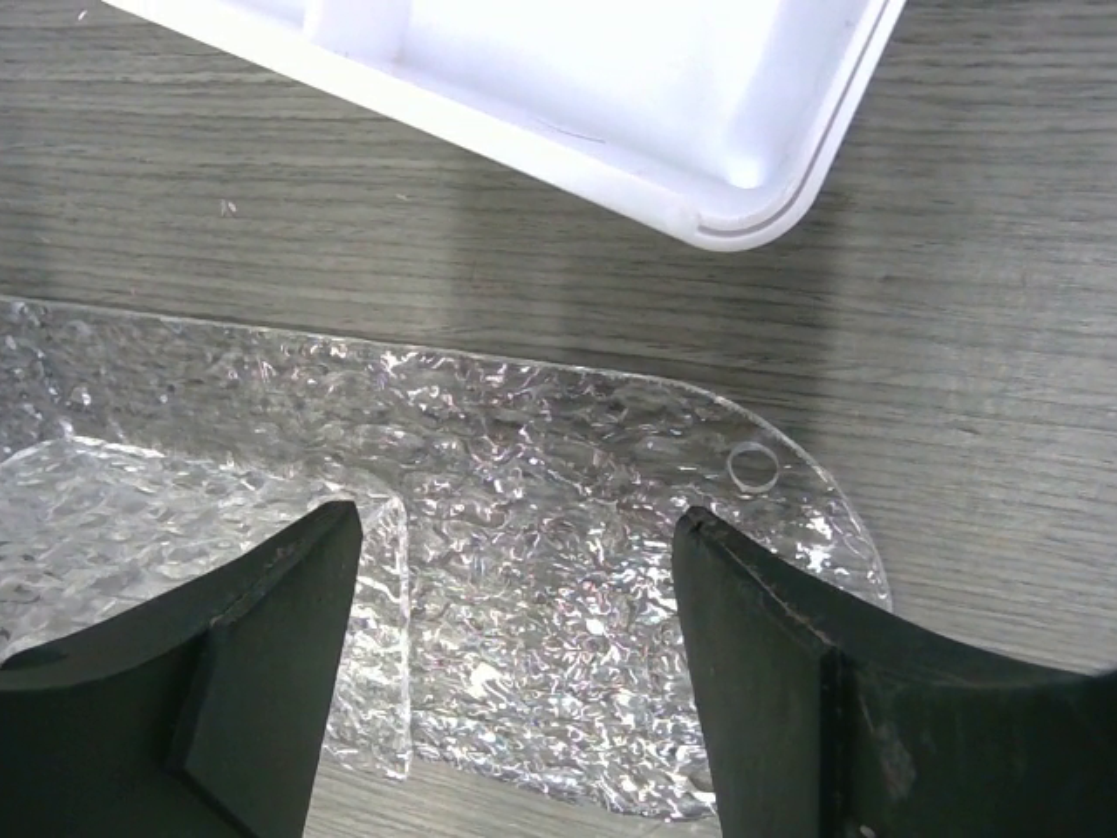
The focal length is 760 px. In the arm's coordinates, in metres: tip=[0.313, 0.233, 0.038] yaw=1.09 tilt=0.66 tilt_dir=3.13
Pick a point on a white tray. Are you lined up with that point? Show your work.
White tray: at (735, 157)
Spot straight below the gripper: (548, 477)
Offset right in the picture ≈ 0.036 m
Offset up in the picture ≈ 0.069 m
Picture right, in the arm's axes = (cos(yaw), sin(yaw)) = (cos(1.09), sin(1.09)) = (0.462, 0.887)
Picture up, in the arm's axes = (-sin(yaw), cos(yaw)) = (-0.887, 0.462)
Move = offset right × picture right + offset up × picture up = 0.036 × (0.462, 0.887) + 0.069 × (-0.887, 0.462) = (-0.045, 0.064) m
Target = tip + move = (0.313, 0.233) + (-0.045, 0.064) = (0.268, 0.297) m
Length of the move = √((-0.045)² + 0.064²) = 0.078 m
Lined up (within 0.02 m)? 0.078 ≥ 0.02, so no
